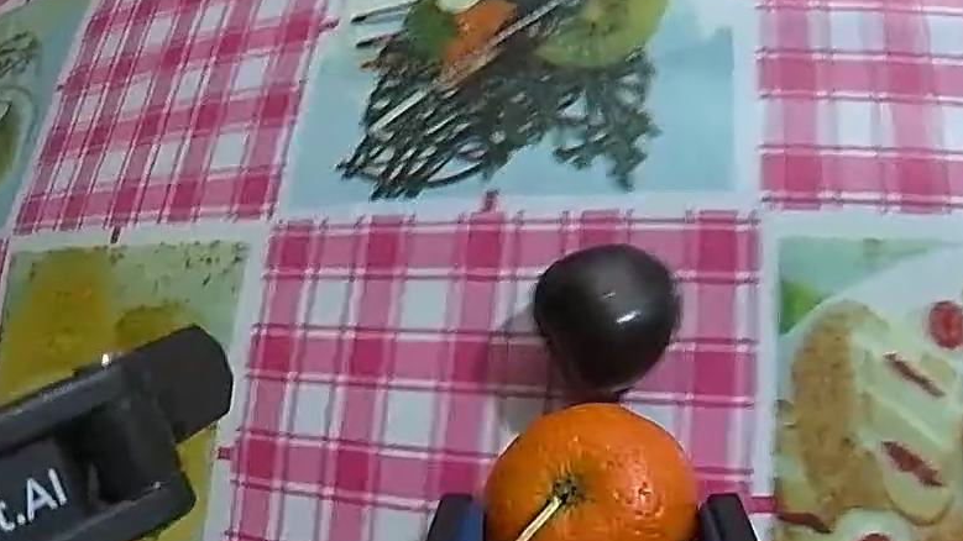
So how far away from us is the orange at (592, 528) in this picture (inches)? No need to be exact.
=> ~4 in
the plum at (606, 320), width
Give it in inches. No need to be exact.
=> ~1 in
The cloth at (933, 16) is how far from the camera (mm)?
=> ~162 mm
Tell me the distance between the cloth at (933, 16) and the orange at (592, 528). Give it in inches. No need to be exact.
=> ~6 in
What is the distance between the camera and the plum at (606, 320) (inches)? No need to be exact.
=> ~5 in
